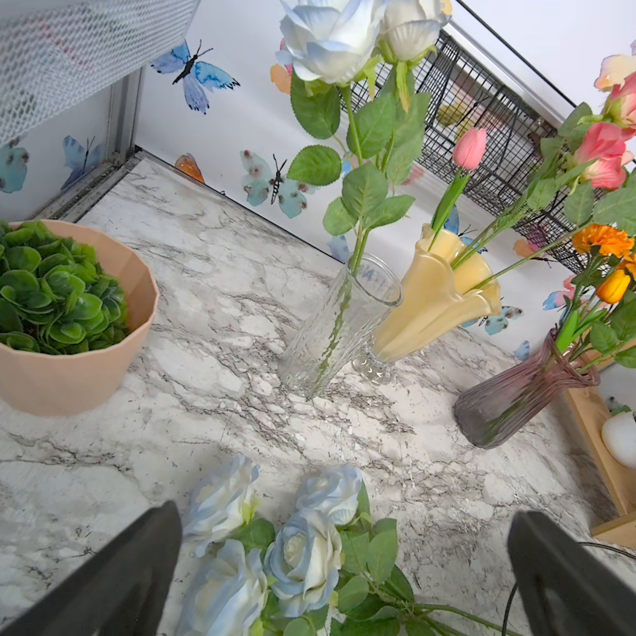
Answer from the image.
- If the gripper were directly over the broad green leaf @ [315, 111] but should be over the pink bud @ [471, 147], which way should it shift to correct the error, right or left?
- right
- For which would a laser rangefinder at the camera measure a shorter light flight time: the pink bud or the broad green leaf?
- the broad green leaf
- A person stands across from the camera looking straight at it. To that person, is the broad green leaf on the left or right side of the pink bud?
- right
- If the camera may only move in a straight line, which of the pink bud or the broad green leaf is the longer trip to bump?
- the pink bud
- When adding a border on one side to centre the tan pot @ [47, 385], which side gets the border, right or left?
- left
